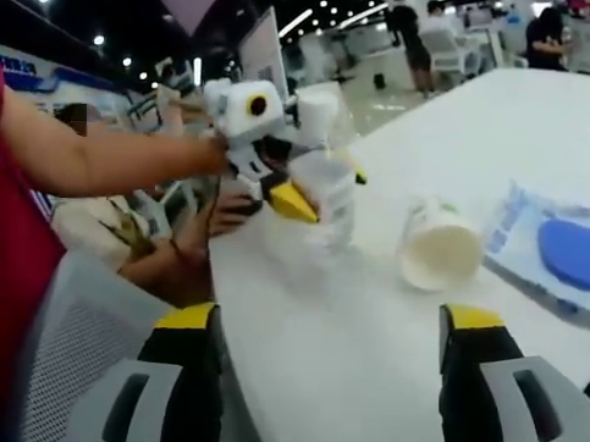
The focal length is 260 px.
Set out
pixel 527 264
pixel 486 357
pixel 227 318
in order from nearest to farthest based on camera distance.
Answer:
pixel 486 357, pixel 527 264, pixel 227 318

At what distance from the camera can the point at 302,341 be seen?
0.23 m

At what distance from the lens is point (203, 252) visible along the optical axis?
493 mm

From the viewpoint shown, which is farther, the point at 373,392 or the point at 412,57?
the point at 412,57

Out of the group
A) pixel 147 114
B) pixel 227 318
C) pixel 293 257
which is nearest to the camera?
pixel 227 318

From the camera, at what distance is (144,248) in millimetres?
681

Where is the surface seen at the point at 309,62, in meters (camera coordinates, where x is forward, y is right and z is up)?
(4.362, 0.213, 3.051)

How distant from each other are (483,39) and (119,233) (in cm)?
388.8

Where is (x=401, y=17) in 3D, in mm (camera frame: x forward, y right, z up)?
(2338, 1283, 2576)

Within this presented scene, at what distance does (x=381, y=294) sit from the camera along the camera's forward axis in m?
0.23

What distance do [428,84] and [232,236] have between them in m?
3.54

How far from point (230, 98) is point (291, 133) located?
0.283 ft

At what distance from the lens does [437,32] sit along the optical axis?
1.89 meters

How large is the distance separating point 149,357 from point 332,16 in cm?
542.7

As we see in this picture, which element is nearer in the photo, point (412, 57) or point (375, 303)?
point (375, 303)

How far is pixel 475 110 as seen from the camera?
1.471 ft

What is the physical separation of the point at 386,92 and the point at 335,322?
480.5 centimetres

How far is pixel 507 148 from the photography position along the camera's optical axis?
29.8cm

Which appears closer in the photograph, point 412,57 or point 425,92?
point 412,57

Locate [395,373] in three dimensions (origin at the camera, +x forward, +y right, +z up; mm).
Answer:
(164, 72, -119)

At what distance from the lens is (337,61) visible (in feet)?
14.08

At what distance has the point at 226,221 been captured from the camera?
0.48 m

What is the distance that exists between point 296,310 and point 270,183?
0.13 metres
